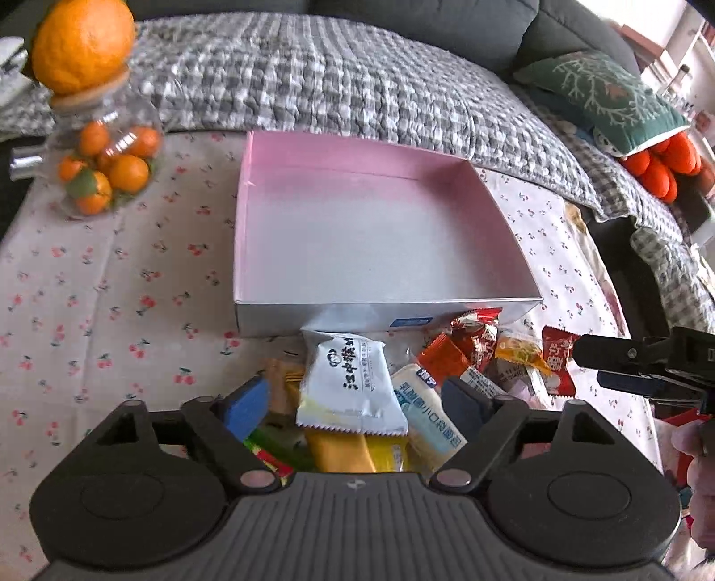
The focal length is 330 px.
<question>From the camera's viewpoint, is point [107, 218] closer in than point [140, 421]? Reply YES or NO.</question>
<answer>NO.</answer>
<question>From the camera's viewpoint, is point [537, 375] closer in than point [342, 119]? Reply YES or NO.</question>
<answer>YES.</answer>
<question>From the camera's viewpoint, is point [270, 27] closer in than point [396, 151]? Reply YES or NO.</question>
<answer>NO.</answer>
